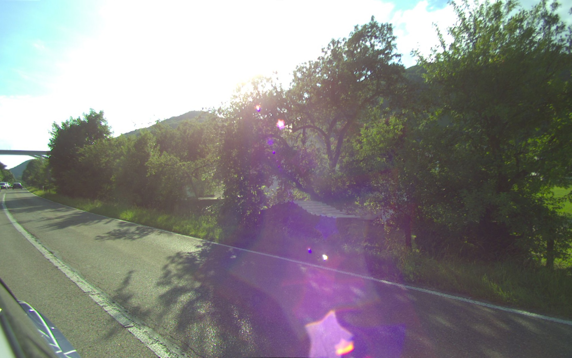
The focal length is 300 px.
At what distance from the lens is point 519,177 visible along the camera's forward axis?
555cm

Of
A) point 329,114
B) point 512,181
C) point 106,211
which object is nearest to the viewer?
point 512,181

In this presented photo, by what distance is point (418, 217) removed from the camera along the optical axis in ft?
22.9

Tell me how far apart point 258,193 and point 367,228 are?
26.2 ft

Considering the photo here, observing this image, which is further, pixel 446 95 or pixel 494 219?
pixel 446 95

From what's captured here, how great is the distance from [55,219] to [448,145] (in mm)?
14452

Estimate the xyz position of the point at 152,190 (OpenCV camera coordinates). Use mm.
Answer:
(-7611, 740, 17577)

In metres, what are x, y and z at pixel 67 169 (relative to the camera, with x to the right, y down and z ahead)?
(-20.39, -0.79, 28.37)

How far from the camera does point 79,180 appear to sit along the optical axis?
24677 millimetres

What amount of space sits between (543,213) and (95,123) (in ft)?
120

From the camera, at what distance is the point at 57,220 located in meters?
11.8

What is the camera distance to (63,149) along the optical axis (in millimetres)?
28072

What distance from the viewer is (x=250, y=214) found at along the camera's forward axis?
1061 centimetres

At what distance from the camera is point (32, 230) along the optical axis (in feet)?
31.0

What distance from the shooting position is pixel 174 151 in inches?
973

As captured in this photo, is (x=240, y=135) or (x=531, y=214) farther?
(x=240, y=135)

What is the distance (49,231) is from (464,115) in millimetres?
11675

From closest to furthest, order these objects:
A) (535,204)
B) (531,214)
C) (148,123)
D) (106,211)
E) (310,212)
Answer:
(535,204), (531,214), (310,212), (106,211), (148,123)

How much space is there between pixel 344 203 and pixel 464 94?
18.4 ft

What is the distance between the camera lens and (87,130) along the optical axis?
30.0 meters

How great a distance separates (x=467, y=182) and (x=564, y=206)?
52.5 inches

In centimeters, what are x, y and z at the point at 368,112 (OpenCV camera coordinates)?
(312, -229, 1061)

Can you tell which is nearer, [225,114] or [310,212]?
[310,212]
